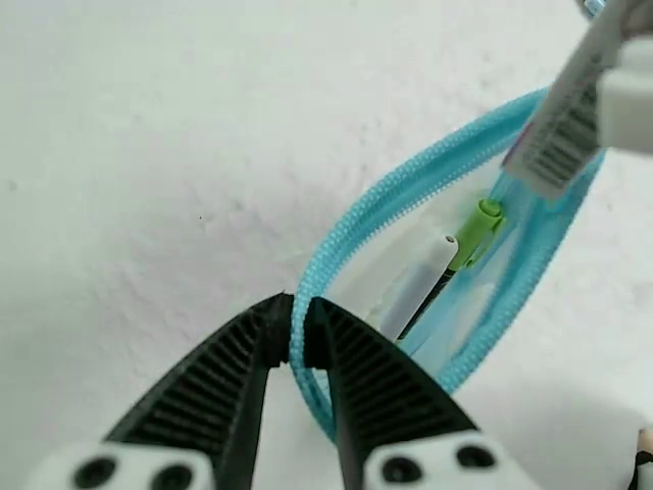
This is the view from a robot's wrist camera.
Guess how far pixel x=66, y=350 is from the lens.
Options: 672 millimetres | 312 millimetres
312 millimetres
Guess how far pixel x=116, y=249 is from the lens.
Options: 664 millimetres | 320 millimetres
320 millimetres
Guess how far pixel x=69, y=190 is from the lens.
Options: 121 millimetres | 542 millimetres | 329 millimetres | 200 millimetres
329 millimetres
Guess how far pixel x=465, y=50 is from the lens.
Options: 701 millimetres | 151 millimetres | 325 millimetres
325 millimetres
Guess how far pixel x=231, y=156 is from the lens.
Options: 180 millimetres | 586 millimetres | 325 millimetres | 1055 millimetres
325 millimetres
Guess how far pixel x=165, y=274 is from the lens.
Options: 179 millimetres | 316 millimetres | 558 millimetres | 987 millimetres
316 millimetres
